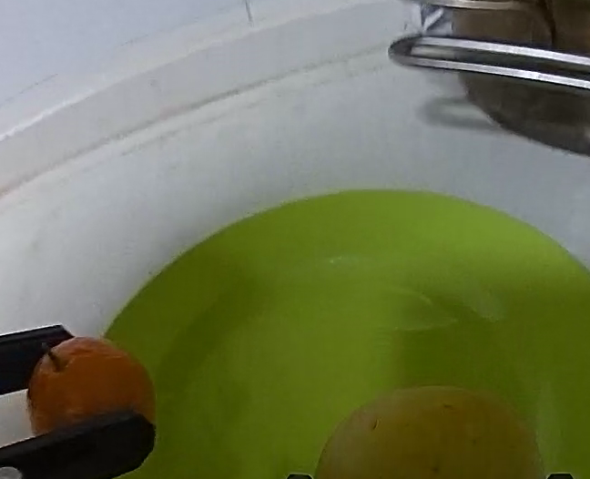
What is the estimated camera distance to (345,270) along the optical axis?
24.4cm

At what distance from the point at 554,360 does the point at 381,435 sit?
0.117 m

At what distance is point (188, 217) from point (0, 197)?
0.203 metres

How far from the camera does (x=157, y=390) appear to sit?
21.8cm

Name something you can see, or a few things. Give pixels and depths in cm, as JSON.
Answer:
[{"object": "mandarin", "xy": [91, 389], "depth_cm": 14.7}]

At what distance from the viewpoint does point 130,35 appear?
0.382 metres

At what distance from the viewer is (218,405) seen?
0.212 m

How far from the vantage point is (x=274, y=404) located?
0.207m

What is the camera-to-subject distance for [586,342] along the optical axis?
0.178 m

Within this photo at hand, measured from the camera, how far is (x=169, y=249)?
0.976ft

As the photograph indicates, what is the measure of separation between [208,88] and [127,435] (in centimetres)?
31.4

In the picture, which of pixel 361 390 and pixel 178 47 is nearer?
pixel 361 390

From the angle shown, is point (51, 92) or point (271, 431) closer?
point (271, 431)

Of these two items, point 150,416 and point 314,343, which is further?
point 314,343

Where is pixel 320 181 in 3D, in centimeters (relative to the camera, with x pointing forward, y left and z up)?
(30.9, -1.4, 3.2)

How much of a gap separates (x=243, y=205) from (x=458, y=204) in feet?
0.398

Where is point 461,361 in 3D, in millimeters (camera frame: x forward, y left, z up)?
(199, -62, -45)

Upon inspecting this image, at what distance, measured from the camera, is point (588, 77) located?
0.217 metres
